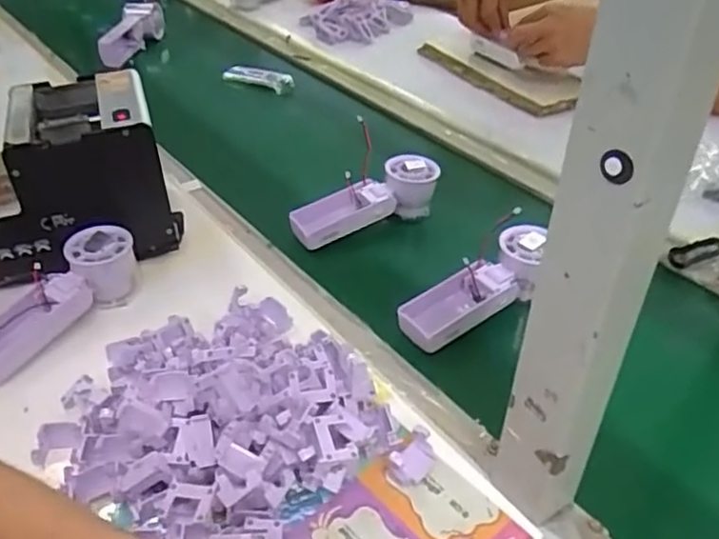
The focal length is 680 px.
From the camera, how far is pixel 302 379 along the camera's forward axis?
19.28 inches

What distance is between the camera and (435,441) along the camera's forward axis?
479mm

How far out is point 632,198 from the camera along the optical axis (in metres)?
0.30

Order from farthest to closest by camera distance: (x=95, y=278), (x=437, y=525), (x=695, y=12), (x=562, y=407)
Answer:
(x=95, y=278)
(x=437, y=525)
(x=562, y=407)
(x=695, y=12)

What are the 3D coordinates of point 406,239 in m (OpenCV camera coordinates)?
(0.053, -0.035, 0.790)

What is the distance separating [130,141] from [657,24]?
0.45 meters

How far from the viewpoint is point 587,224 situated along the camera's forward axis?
319 millimetres

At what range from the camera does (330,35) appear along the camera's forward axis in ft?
3.73

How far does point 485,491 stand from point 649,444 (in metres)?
0.34

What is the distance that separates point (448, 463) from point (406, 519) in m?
0.05

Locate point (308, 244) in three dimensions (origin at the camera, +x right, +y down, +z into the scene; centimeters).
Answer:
(-5.2, -2.5, 68.5)

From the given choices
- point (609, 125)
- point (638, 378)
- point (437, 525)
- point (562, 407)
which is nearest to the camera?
point (609, 125)

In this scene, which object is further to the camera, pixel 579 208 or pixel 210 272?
pixel 210 272

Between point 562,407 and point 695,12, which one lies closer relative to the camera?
point 695,12

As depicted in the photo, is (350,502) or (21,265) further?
(21,265)

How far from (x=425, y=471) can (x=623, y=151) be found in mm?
267

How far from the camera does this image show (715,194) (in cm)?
74.5

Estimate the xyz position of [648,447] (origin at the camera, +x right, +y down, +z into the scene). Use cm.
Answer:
(29.8, 18.4, 72.2)

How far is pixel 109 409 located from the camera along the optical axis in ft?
1.60

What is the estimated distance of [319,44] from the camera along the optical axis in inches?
43.39

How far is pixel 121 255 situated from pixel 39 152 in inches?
4.33

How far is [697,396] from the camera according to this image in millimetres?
692

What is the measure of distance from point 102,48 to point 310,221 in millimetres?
588
